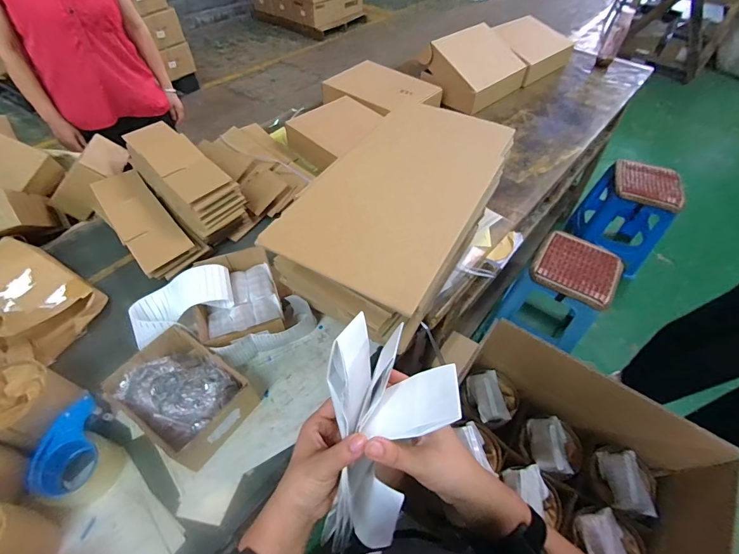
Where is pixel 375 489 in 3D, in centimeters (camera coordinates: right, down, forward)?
(0.7, 25.2, 42.9)

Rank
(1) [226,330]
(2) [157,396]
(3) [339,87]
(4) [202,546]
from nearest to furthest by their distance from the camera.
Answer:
(4) [202,546] → (2) [157,396] → (1) [226,330] → (3) [339,87]

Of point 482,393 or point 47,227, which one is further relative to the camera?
point 47,227

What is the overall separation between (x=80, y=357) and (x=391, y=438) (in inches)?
27.33

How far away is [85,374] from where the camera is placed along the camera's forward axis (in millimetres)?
686

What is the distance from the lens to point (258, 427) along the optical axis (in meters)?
0.64

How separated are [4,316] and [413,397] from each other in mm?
874

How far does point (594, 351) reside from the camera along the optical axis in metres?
1.45

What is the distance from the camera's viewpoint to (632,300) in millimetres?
1631

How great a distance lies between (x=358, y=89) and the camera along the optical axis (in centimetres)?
123.8

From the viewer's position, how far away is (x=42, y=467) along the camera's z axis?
1.809ft

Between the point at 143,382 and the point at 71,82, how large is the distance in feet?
3.83

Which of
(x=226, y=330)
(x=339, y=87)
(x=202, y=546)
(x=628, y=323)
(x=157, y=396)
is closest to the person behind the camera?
(x=202, y=546)

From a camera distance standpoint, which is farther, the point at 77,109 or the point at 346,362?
the point at 77,109

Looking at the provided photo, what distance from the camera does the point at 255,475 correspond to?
0.60 meters

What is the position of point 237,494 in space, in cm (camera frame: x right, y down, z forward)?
(-21.1, 34.8, 58.1)

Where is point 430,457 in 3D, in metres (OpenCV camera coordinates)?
(0.056, 0.166, 0.333)

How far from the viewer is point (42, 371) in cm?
59.7

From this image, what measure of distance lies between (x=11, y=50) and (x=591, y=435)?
1.89m

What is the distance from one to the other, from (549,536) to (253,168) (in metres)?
0.98

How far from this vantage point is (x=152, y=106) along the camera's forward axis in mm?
1343

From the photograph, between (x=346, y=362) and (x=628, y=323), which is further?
(x=628, y=323)

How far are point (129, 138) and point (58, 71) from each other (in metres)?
0.55
